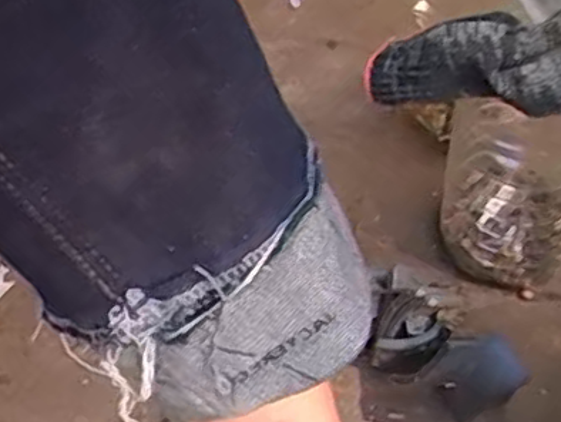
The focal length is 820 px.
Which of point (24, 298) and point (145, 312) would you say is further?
point (24, 298)

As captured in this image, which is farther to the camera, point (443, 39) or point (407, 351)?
point (407, 351)

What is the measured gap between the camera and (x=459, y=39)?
453 millimetres

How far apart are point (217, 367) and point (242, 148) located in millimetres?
79

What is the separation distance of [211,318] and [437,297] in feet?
0.830

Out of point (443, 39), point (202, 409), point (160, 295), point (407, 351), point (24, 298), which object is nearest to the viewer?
point (160, 295)

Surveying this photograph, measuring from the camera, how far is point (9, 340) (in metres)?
0.592

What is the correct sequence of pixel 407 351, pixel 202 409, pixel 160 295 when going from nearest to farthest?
pixel 160 295 < pixel 202 409 < pixel 407 351

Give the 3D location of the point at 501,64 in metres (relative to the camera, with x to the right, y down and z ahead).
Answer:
(0.119, -0.078, 0.440)

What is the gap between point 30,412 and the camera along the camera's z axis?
0.551 meters

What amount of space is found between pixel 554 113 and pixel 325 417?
218mm

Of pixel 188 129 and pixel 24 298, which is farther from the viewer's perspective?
pixel 24 298

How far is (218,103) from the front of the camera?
24.3 centimetres

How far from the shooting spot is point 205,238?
26.1 cm

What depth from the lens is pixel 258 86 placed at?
259 mm

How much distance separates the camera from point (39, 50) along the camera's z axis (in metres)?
0.215

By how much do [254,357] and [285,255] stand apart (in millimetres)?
42

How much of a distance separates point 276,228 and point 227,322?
36 mm

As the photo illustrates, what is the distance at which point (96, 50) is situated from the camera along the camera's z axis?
0.720 ft

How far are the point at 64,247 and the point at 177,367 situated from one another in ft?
0.185

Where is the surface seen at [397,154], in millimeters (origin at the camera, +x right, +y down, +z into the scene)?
(98, -47, 683)

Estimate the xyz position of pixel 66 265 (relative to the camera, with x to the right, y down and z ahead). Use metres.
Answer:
(-0.068, 0.017, 0.260)

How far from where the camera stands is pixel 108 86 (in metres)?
0.226
